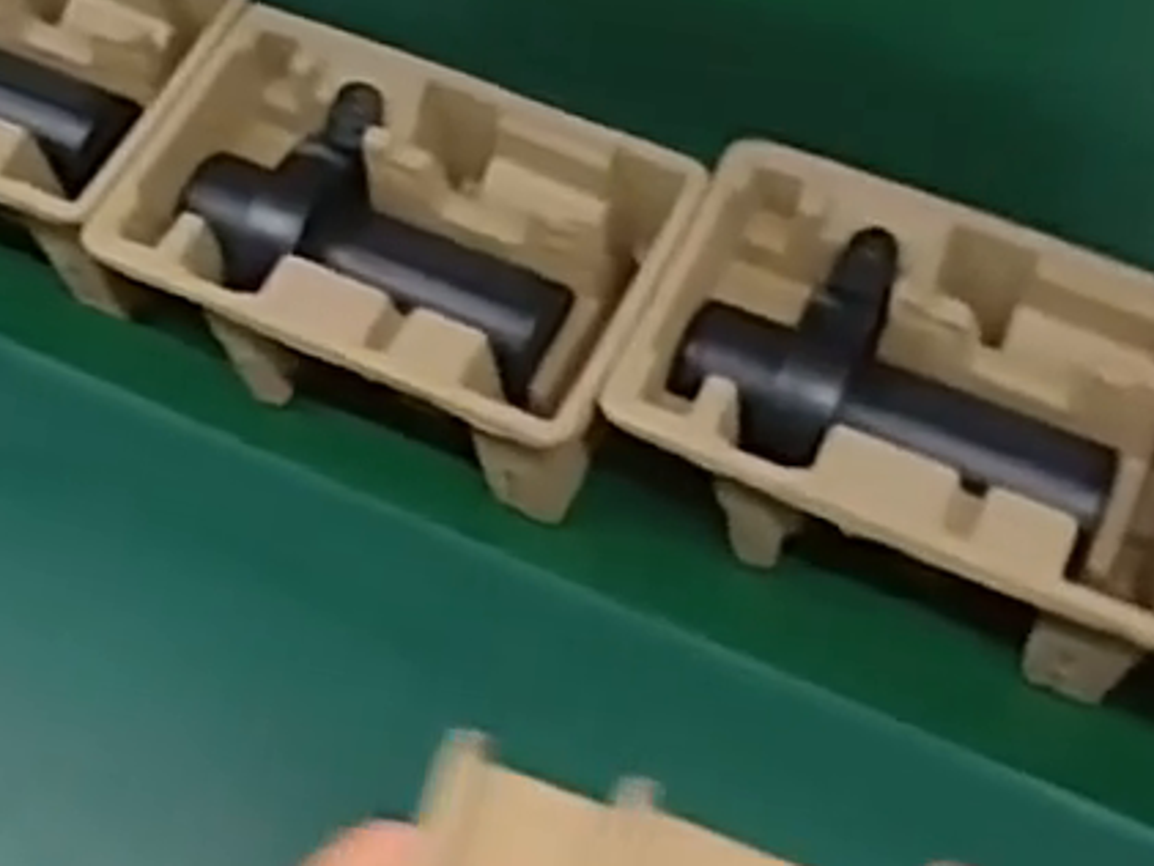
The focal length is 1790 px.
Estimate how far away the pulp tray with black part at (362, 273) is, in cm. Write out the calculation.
Opposite edges: (81, 230), (593, 438)
Physical size ≈ 24.3 cm
Size in the image = √((593 − 81)² + (438 − 230)²) = 553 px
Distance from the camera = focal length × physical size ÷ size in the image = 1790 × 24.3 ÷ 553 = 78.7 cm
